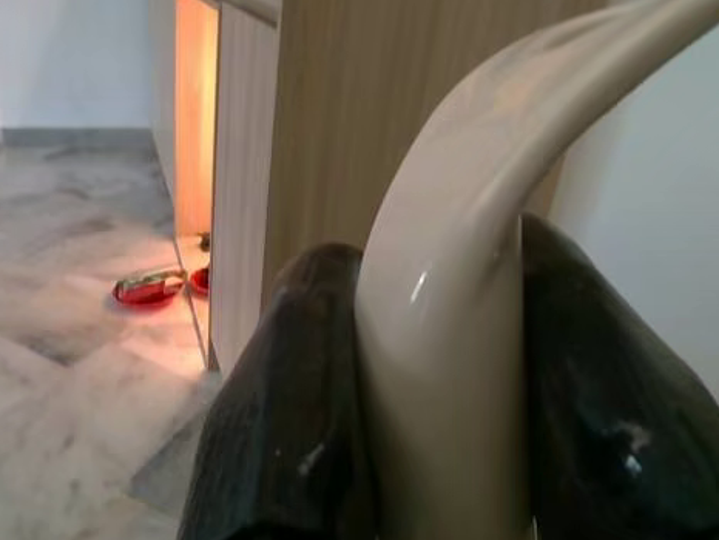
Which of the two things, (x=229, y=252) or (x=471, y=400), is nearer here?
(x=471, y=400)

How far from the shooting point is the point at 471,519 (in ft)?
0.23

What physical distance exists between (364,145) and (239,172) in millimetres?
229

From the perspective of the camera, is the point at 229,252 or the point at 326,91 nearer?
the point at 326,91

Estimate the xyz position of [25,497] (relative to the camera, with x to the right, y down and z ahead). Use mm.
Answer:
(-533, 362, 993)

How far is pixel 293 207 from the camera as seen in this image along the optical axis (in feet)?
2.65

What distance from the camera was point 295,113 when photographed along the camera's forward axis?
0.75 m

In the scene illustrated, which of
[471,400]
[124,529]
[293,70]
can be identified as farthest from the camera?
[124,529]

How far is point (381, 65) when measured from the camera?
0.75 m

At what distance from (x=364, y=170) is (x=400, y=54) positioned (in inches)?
5.91

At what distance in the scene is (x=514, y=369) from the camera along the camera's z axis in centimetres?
6.6

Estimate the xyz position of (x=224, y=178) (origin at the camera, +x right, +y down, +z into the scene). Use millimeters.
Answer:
(-224, -151, 1022)

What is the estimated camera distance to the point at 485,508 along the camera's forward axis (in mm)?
69

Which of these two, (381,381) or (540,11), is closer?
(381,381)

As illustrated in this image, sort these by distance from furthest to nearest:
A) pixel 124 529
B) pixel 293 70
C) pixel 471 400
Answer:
pixel 124 529
pixel 293 70
pixel 471 400

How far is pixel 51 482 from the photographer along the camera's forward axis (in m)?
1.03

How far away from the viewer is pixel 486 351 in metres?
0.06

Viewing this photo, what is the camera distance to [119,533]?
0.96 metres

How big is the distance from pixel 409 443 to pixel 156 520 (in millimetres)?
1049

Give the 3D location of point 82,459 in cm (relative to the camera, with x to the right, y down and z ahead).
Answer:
(-48.1, 32.7, 108.0)

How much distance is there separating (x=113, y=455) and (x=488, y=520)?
1159 millimetres

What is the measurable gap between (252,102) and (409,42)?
0.765 ft
